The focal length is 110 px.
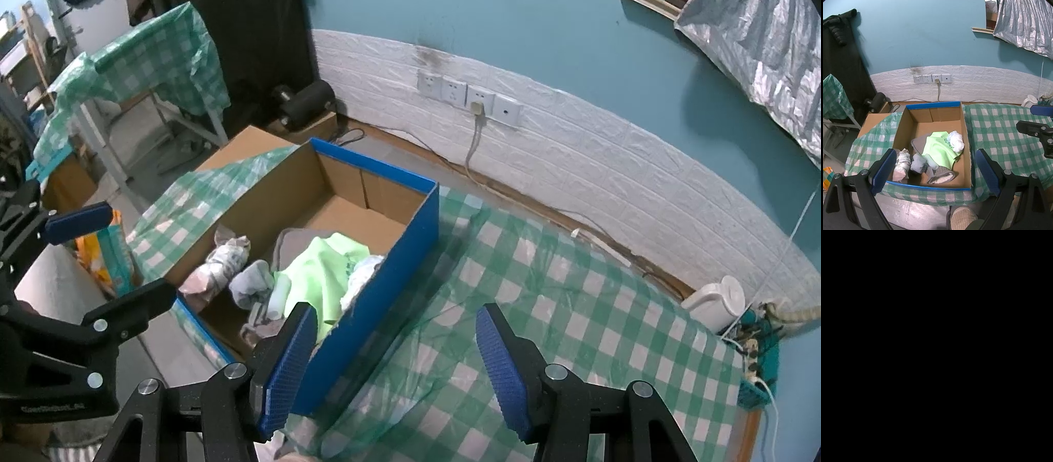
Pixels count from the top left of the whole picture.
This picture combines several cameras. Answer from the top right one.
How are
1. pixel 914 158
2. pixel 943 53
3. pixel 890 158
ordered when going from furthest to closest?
pixel 943 53 → pixel 914 158 → pixel 890 158

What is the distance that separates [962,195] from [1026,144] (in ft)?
1.216

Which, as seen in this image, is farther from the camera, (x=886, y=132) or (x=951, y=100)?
(x=951, y=100)

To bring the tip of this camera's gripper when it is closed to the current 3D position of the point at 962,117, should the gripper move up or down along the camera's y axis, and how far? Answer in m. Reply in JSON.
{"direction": "up", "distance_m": 0.031}

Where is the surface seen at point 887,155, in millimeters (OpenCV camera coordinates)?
(-48, 39, 90)

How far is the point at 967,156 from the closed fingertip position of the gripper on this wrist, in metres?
0.188

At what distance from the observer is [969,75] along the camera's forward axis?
84.9 cm

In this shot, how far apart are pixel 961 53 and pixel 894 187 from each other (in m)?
0.898

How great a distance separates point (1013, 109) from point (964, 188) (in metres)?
0.482

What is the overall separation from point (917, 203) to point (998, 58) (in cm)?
121.9

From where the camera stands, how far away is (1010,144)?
0.379 meters

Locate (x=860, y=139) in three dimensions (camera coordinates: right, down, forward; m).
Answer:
(-0.382, 0.115, 0.429)

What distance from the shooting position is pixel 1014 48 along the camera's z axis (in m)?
0.571

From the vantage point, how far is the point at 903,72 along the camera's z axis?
896 millimetres

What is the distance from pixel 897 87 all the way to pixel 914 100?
0.777ft

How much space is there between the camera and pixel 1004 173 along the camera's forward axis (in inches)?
2.53

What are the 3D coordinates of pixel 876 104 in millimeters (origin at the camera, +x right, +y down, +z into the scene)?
(-605, -109, 940)

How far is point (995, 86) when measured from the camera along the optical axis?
875 millimetres

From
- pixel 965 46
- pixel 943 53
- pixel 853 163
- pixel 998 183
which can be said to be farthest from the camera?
pixel 943 53

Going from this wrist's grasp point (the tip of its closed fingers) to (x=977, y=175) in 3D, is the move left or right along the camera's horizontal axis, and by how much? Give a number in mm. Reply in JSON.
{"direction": "right", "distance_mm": 133}

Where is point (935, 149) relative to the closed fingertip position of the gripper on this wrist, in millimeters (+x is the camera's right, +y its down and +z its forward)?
(-5, 73, 215)

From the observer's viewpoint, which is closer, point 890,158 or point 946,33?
point 890,158

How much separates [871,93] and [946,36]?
921 millimetres

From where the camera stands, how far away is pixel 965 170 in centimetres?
30.1

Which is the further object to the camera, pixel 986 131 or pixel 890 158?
pixel 986 131

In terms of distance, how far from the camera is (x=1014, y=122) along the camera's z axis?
44.8cm

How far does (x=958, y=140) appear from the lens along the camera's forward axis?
34.3 centimetres
